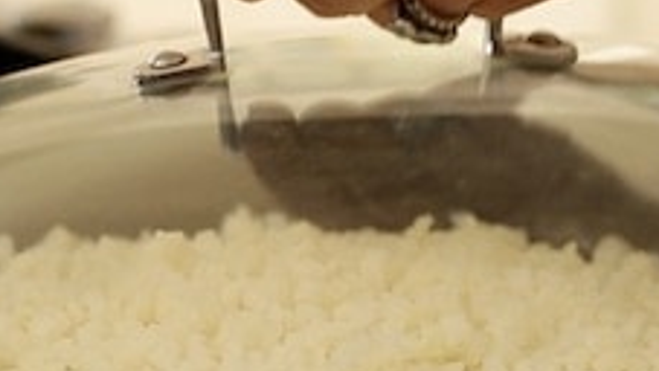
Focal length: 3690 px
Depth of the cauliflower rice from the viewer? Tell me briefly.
It's roughly 78.7 centimeters from the lens.

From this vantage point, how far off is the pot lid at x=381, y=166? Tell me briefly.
Roughly 86.0 centimeters from the viewpoint.

